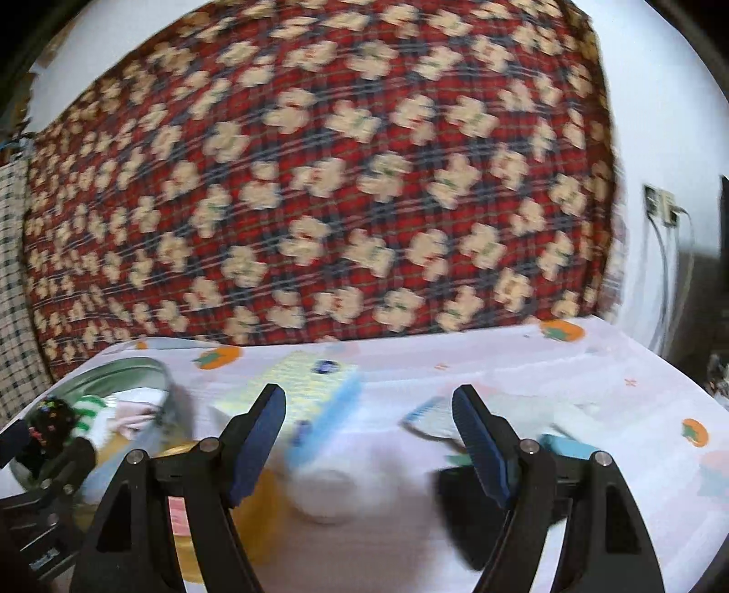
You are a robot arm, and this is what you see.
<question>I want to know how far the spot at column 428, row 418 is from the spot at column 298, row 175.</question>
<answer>0.359 meters</answer>
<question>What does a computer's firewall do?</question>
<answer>It filters network traffic to block unwanted connections.</answer>
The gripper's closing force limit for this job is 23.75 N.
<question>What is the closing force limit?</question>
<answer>23.75 N</answer>
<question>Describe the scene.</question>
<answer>Black gripper fingers reach over a pale surface with scattered orange prints. Various items sit on it, including a round container full of things on the left, a pale yellow and blue box-like item, and a black item on the right. Behind it are a patterned backdrop and a white wall.</answer>
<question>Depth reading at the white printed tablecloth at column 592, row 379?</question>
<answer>0.268 meters</answer>
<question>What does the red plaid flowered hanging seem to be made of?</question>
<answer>Fabric</answer>
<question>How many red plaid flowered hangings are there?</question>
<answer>There is one red plaid flowered hanging.</answer>
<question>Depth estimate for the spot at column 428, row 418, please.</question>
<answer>0.240 meters</answer>
